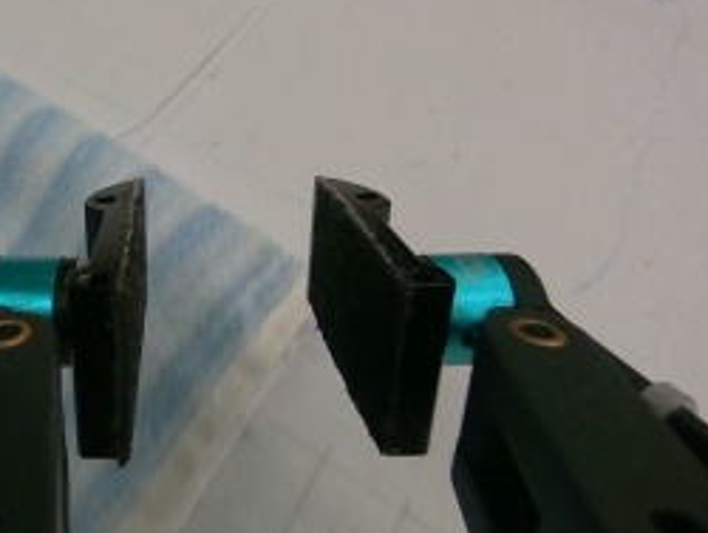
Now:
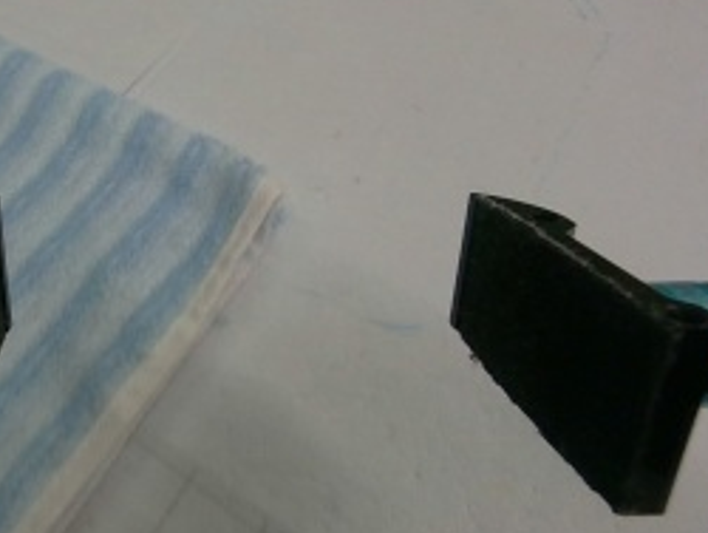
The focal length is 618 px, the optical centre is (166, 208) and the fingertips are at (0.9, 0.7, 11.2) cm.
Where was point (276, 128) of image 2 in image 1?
[366, 105]
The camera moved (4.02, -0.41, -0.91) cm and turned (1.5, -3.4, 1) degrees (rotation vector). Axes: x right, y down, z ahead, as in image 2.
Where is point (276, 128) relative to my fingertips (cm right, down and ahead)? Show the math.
Match in image 1: (366, 105)
Lens distortion: small
With the camera's turn undone = (366, 105) rotated by (-1.5, 3.4, -1) degrees = (405, 116)
Shift in x = 405 - 276 = 129 px
Pixels from centre = 405 - 166 = 239 px
Depth = (focal length × move right - pixels from centre × move ahead) / shift = (618 × 4.02 - 239 × (-0.91)) / 129 = (2484.36 - (-217.49)) / 129 = 2701.85 / 129 = 20.9 cm
Right of the camera = (x - centre x) × depth / focal length = (276 - 166) × 20.9 / 618 = 3.7 cm
Down from the camera = (y - centre y) × depth / focal length = (128 - 208) × 20.9 / 618 = -2.7 cm
From the fingertips = (right, down, depth) - fingertips = (3.7, -2.7, 20.9) - (0.9, 0.7, 11.2) = (2.8, -3.4, 9.7) cm
Between the fingers? no
